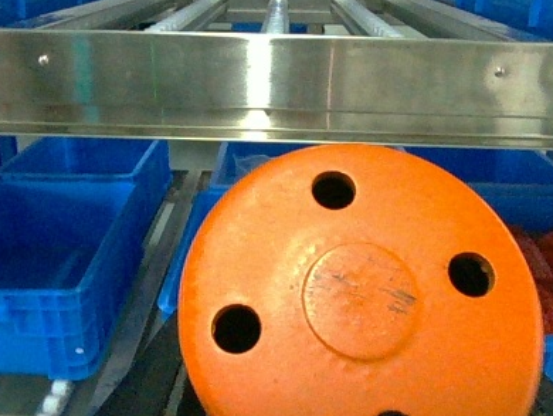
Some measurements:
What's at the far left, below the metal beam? Blue plastic bins
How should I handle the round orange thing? Grip it firmly by its rim.
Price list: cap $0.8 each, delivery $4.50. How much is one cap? $0.8
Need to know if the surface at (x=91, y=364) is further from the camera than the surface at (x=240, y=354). Yes.
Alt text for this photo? A round orange object with dark holes in front of blue bins and a metal rack.
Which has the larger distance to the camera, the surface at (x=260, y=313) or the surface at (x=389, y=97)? surface at (x=389, y=97)
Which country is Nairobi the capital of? Kenya
